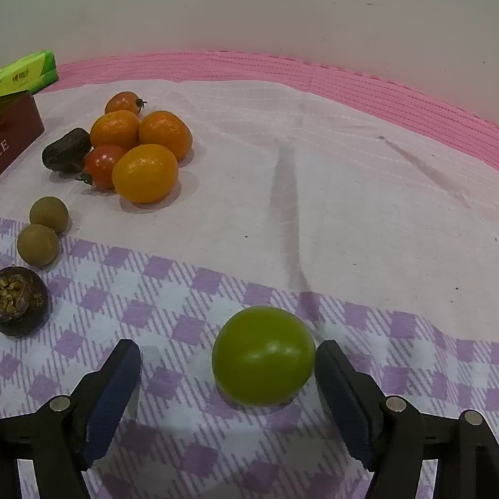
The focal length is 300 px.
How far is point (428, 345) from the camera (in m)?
0.119
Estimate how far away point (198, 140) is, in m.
0.216
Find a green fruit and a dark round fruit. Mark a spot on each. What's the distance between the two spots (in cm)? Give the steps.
Green fruit: pixel (263, 353), depth ~ 9.2 cm
Dark round fruit: pixel (18, 297), depth ~ 11.7 cm
Difference across the image ~ 11.2 cm
Depth difference = 11.7 - 9.2 = 2.5 cm
Distance = sqrt(difference across the image**2 + depth difference**2) = sqrt(11.2**2 + 2.5**2) = 11.5 cm
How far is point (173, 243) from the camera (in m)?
0.157
